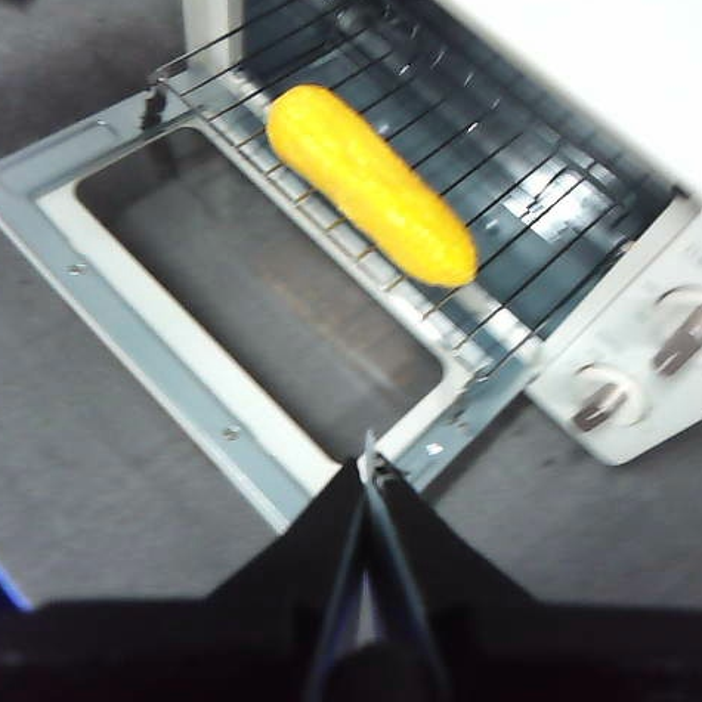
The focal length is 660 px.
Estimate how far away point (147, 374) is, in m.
0.331
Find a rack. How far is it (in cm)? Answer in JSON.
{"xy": [553, 200], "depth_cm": 45.8}
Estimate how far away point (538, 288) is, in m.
0.434
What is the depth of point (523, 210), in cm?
45.8
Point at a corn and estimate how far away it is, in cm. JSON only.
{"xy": [319, 136], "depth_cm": 32.6}
